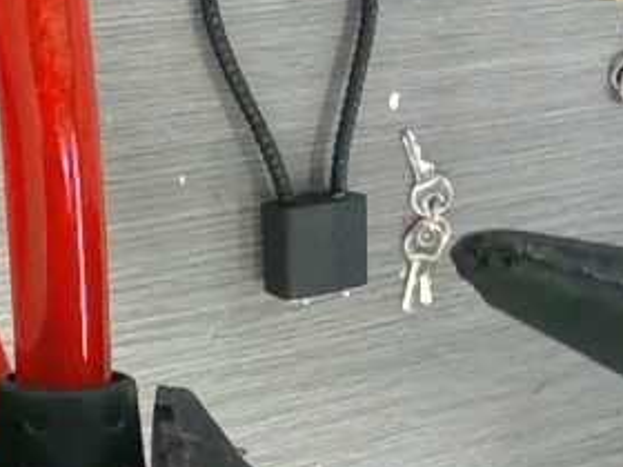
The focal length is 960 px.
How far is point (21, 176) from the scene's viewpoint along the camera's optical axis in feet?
0.381

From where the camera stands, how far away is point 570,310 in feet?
0.477

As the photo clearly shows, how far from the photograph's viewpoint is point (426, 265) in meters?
0.365

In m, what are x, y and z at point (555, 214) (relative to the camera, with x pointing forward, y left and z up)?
(0.392, -0.089, 0.006)

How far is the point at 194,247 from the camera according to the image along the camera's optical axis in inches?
12.49

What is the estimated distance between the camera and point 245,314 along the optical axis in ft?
1.093

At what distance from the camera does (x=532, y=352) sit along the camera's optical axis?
1.324 ft

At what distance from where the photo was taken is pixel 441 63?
0.350m

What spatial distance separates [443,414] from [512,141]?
10.7 cm

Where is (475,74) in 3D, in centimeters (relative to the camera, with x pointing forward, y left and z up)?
(35.8, -5.4, 5.5)

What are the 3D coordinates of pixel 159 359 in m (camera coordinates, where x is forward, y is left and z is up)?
(0.320, 0.052, -0.042)

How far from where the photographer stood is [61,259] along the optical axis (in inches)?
4.62

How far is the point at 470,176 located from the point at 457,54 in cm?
4.4

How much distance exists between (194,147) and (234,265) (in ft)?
0.143

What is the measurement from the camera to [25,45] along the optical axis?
4.43 inches

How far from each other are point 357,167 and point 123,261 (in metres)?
0.089

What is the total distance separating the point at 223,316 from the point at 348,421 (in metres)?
0.070
